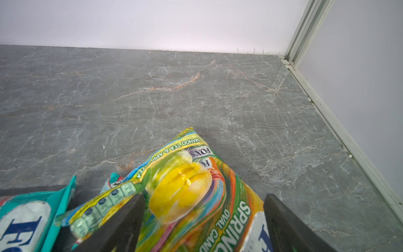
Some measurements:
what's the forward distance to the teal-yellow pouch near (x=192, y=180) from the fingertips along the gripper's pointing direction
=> 1.5 cm in the pointing direction.
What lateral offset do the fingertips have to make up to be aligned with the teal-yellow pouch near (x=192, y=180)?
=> I'd say 0.9 cm left.
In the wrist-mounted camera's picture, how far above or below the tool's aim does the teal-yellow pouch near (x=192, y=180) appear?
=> Looks like 0.3 cm up.
